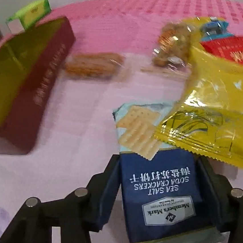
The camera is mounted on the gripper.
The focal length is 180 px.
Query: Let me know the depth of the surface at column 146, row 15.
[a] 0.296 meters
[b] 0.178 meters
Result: a
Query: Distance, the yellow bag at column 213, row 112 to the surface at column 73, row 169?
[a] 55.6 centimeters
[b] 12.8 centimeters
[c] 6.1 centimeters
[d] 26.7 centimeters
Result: b
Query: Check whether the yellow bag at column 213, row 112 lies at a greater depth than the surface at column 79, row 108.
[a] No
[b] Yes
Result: a
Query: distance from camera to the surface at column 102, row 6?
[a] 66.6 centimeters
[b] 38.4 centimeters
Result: b
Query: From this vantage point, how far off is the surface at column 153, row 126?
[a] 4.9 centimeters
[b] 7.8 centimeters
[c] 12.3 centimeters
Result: c
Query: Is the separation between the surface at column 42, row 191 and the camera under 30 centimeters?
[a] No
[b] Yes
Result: b
